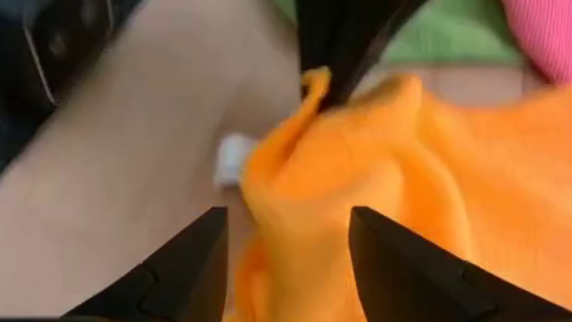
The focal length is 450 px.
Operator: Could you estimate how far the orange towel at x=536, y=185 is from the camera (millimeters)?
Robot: The depth of the orange towel at x=536, y=185 is 182 millimeters.
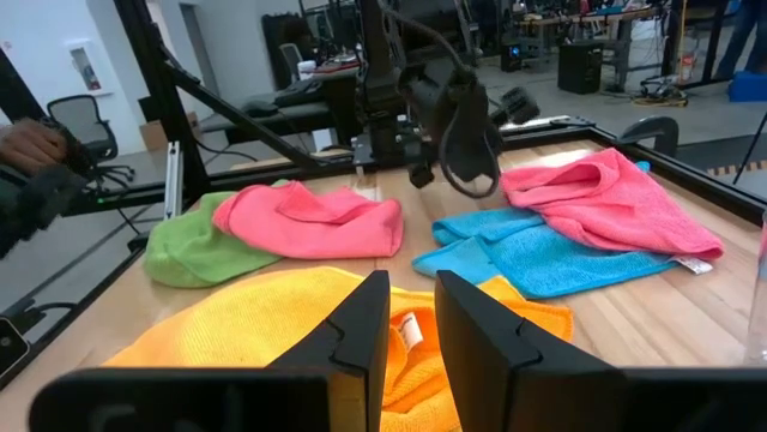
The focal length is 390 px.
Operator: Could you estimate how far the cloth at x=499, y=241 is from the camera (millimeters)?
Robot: The depth of the cloth at x=499, y=241 is 394 millimeters.
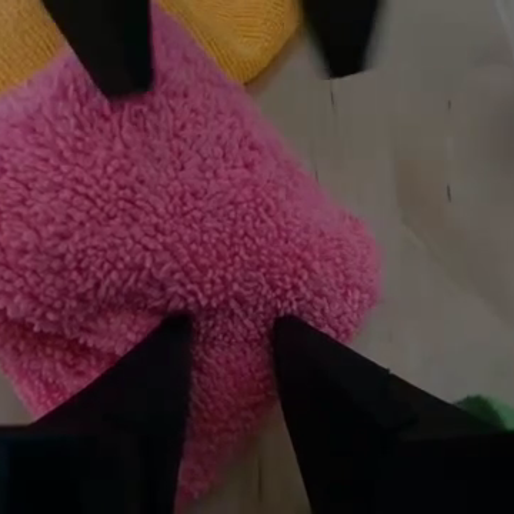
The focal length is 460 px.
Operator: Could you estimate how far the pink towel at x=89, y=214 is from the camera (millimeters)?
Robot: The depth of the pink towel at x=89, y=214 is 94 millimeters.
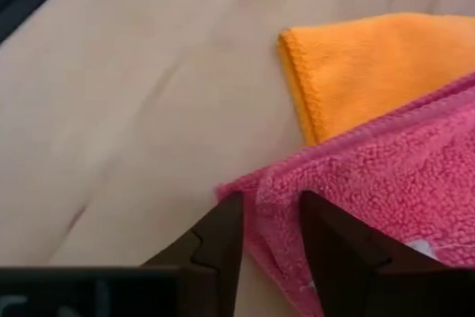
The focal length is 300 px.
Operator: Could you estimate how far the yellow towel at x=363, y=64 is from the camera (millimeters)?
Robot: The depth of the yellow towel at x=363, y=64 is 133 millimeters.
